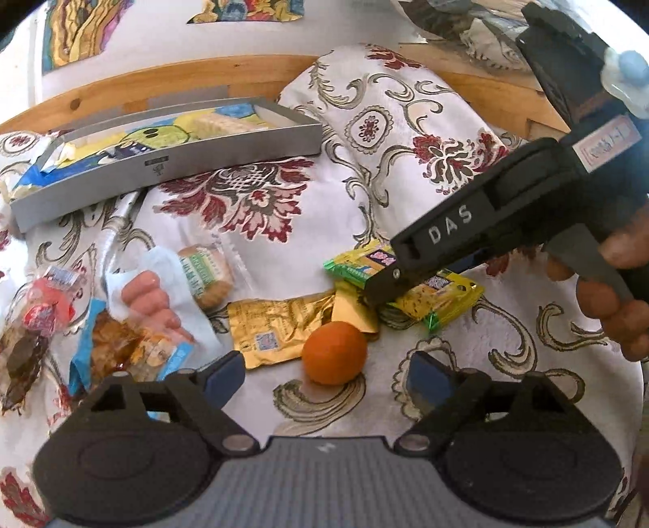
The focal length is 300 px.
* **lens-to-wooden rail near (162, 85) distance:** 35.6 centimetres.
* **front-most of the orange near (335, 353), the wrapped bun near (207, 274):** The orange.
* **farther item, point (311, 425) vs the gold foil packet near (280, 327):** The gold foil packet near (280, 327).
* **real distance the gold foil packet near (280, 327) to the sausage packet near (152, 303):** 8.5 centimetres.
